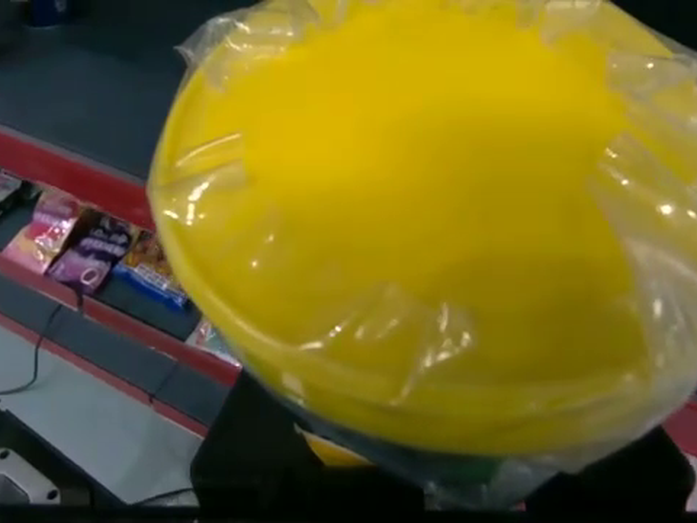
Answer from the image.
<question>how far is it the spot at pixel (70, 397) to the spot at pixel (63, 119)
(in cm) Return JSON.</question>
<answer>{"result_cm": 104.6}</answer>
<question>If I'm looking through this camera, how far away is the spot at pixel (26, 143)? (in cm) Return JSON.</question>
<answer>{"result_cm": 47.1}</answer>
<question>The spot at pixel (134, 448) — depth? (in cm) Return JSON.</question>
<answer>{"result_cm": 120.5}</answer>
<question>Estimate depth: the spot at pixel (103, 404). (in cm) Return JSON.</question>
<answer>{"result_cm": 127.1}</answer>
